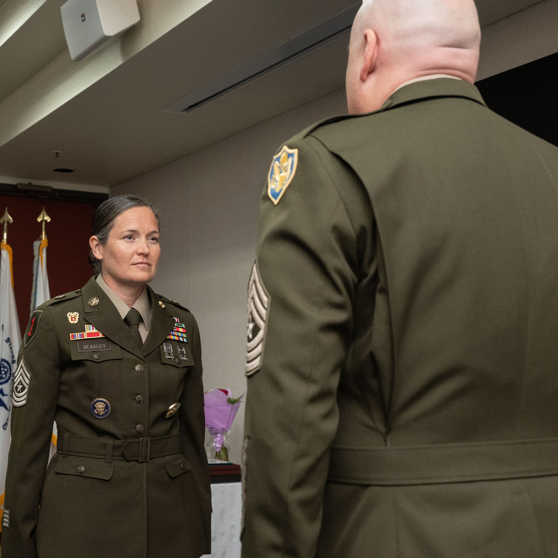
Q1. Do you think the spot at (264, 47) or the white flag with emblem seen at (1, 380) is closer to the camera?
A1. the spot at (264, 47)

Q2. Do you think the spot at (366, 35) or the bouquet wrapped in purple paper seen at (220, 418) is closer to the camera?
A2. the spot at (366, 35)

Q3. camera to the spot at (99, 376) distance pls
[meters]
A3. 2.38 meters

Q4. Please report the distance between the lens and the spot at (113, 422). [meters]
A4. 2.37 meters

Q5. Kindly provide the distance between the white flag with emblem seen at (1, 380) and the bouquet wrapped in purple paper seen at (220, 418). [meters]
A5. 0.99 meters

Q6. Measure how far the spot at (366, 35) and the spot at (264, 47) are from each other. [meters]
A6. 1.46 meters

